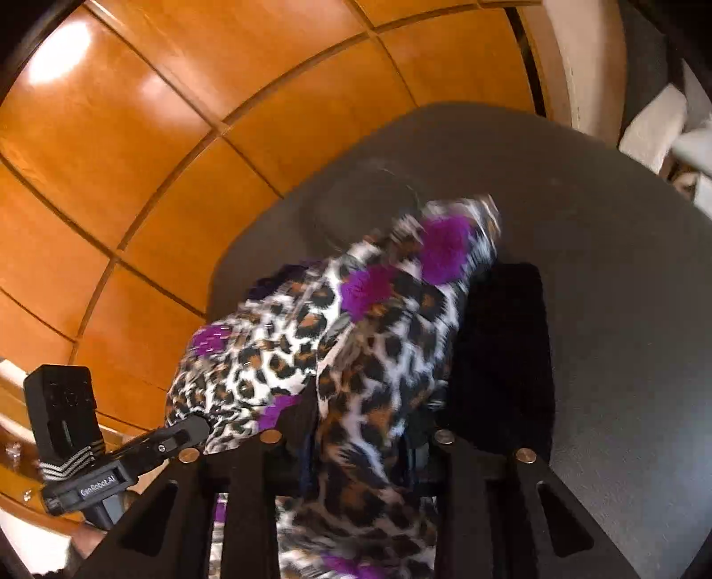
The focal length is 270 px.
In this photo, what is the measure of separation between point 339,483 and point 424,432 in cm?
3.1

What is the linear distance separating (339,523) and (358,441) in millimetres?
28

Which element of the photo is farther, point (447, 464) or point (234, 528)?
point (447, 464)

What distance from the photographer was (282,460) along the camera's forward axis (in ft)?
0.234

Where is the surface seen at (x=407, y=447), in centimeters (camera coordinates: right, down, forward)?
(1.6, 4.2, 7.5)

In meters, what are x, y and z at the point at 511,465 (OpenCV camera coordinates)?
(0.045, 0.045, 0.060)

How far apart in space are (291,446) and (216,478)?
2.6cm

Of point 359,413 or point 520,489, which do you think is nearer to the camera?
point 520,489

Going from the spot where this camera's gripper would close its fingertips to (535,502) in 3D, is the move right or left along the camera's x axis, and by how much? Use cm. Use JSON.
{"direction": "right", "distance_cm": 4.3}

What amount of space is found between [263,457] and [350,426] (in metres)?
0.030

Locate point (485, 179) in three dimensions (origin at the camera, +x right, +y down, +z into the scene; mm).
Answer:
(132, -129, 234)

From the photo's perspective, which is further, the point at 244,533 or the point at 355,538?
the point at 355,538

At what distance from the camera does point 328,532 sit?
6.5 cm

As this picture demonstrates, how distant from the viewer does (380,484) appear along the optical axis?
7.2 cm

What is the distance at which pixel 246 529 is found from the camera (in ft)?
0.134

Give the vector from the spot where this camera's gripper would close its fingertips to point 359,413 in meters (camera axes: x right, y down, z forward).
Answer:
(0.001, -0.002, -0.043)

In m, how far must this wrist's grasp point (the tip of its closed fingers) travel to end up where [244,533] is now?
0.093

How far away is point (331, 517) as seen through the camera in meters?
0.067

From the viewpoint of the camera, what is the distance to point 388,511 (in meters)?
0.066

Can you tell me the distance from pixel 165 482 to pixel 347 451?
5.6 centimetres

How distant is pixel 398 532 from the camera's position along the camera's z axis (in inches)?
2.45

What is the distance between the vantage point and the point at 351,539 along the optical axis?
63 mm

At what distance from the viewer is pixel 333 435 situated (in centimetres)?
8.3

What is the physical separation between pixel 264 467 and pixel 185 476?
2.3cm
